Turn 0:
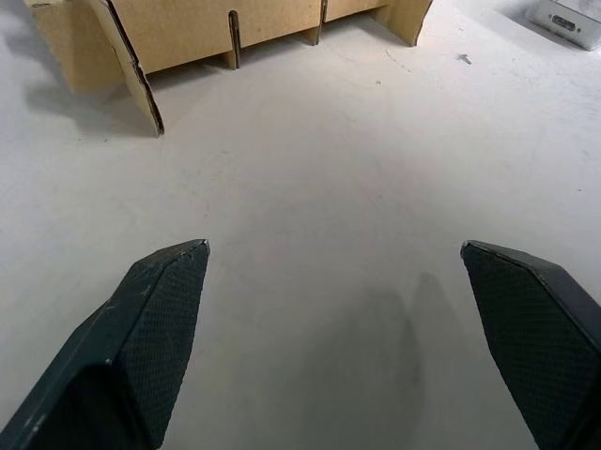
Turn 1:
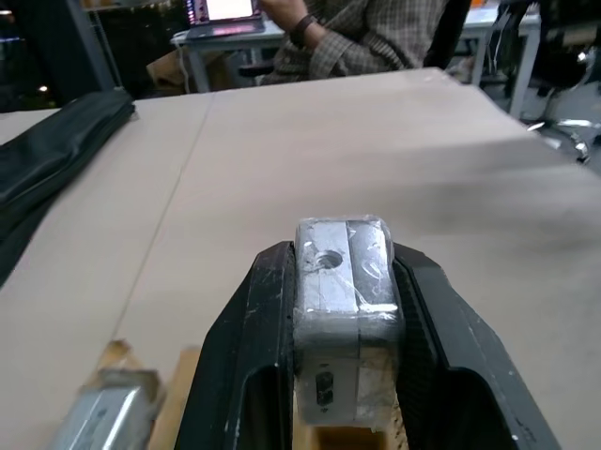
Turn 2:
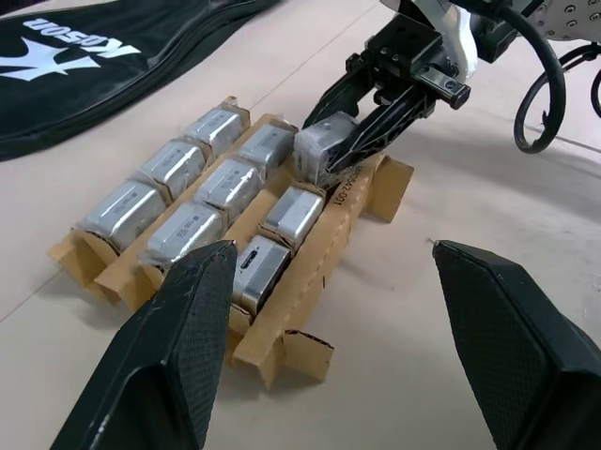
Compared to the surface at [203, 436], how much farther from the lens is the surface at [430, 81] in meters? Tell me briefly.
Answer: About 0.139 m.
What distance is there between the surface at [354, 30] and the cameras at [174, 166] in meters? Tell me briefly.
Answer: They're about 0.373 m apart.
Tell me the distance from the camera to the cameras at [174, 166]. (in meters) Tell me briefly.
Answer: Roughly 0.233 m from the viewpoint.
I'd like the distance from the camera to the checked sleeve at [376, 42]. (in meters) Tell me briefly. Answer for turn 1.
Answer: The checked sleeve at [376, 42] sits about 0.806 m away.
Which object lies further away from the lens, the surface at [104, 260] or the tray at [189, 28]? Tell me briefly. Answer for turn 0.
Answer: the tray at [189, 28]
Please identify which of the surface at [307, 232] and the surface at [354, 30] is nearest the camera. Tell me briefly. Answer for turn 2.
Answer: The surface at [307, 232] is the nearer one.
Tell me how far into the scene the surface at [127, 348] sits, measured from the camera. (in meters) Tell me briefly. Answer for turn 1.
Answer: 0.167 m.
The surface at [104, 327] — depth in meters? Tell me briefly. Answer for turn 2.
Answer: Maybe 0.210 m.
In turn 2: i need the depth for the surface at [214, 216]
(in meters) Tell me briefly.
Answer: 0.207 m from the camera.
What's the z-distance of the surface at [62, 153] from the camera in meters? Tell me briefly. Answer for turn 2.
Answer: That's 0.306 m.
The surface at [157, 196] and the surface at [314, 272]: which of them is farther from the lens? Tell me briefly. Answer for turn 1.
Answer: Farther: the surface at [157, 196]
